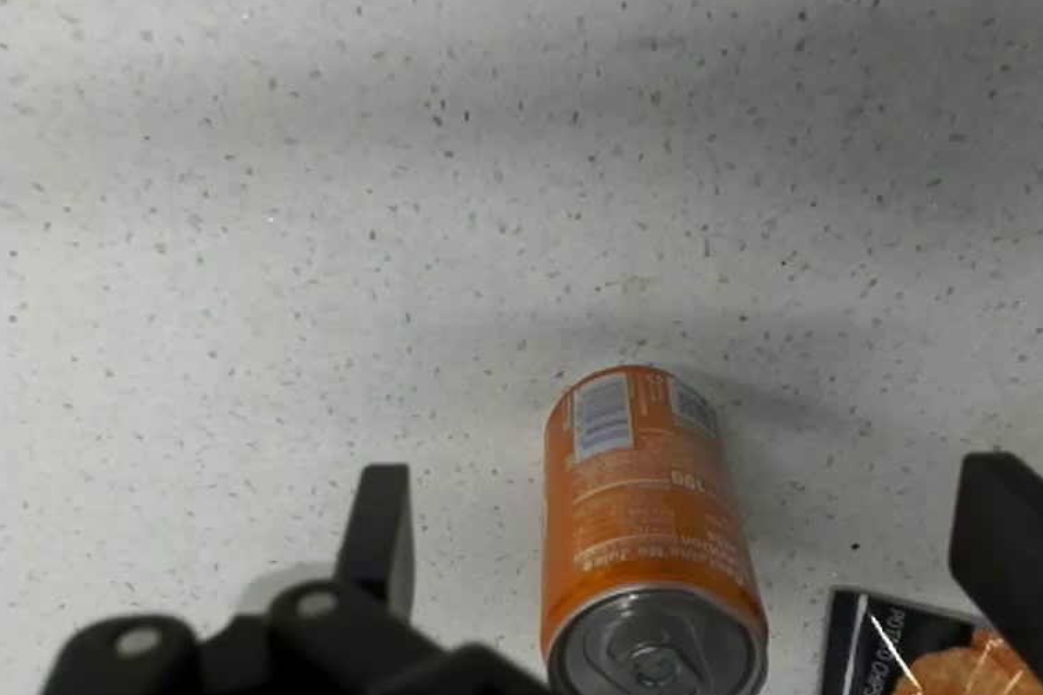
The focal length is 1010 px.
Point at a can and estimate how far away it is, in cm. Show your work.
Location: (647, 493)
Edge pixels: (543, 544), (747, 544)
Apparent size = 747 − 543 = 204 px
True size ≈ 5.2 cm
Depth = focal length × true size / apparent size = 1010 × 5.2 / 204 = 25.7 cm
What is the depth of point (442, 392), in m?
0.329
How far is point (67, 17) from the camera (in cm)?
27.2
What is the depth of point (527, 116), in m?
0.282
